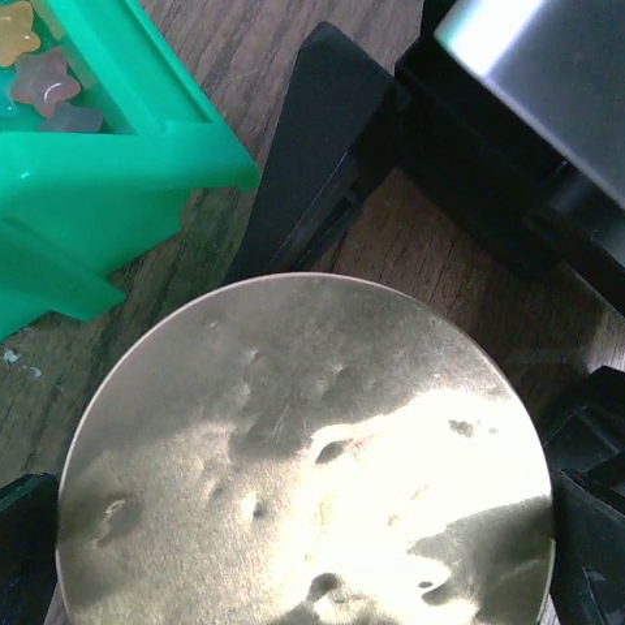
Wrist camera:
1. Find the left/right offset of the green plastic bin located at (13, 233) relative to the tips of the gripper. [mm] Leave out the unit. Count right as positive.
-52
2. TCP to the tan round lid, side/vertical/depth components? [mm] Leave out the unit. Positive means right and up and forward.
(1, 15, -4)
3. how far away is the green plastic bin from the camera in this shot
[mm] Leave out the unit.
92
4. How far should the fingers shift up or down, in the wrist frame, to be in line with the green plastic bin? [mm] Leave out the unit. Positive means up.
46
